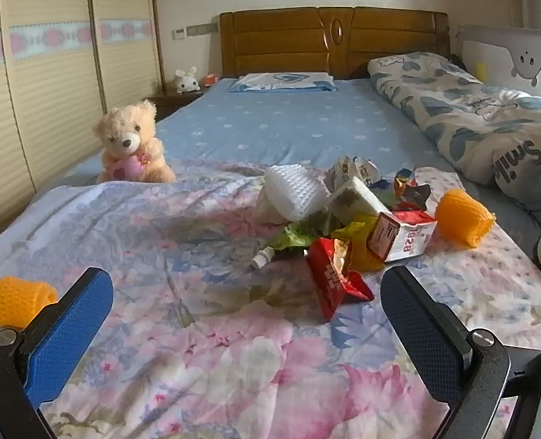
Q: For the spot at (x=3, y=174) and the teddy bear at (x=133, y=143), whose distance to the camera is larger?
[A] the spot at (x=3, y=174)
[B] the teddy bear at (x=133, y=143)
A: [A] the spot at (x=3, y=174)
Q: depth from camera for the red snack wrapper at (x=331, y=278)
[A] 29.7 centimeters
[B] 45.7 centimeters
A: [A] 29.7 centimeters
Q: Need the farther of the flowered sheet at (x=217, y=357) and the red-and-white carton at (x=405, y=238) from the camera.
[A] the flowered sheet
[B] the red-and-white carton
A: [B] the red-and-white carton
Q: Work out how far the rolled duvet at (x=519, y=145) is from the camera's viewpoint.
[A] 244.6 centimeters
[B] 24.5 centimeters
[C] 113.6 centimeters
[D] 52.8 centimeters
A: [D] 52.8 centimeters
Q: I want to know how far the spot at (x=480, y=302) is from the camera.
[A] 10.7 centimeters
[B] 29.0 centimeters
[C] 17.6 centimeters
[D] 47.7 centimeters
A: [B] 29.0 centimeters
Q: Range to the spot at (x=163, y=320)?
[A] 15.0 centimeters
[B] 64.1 centimeters
[C] 31.0 centimeters
A: [C] 31.0 centimeters
Q: For this image, determine the depth of the spot at (x=185, y=24).
[A] 121.9 centimeters
[B] 222.5 centimeters
[C] 406.1 centimeters
A: [B] 222.5 centimeters
Q: please estimate depth for the spot at (x=464, y=292)
[A] 52.4 centimeters
[B] 88.5 centimeters
[C] 31.0 centimeters
[D] 149.4 centimeters
A: [C] 31.0 centimeters
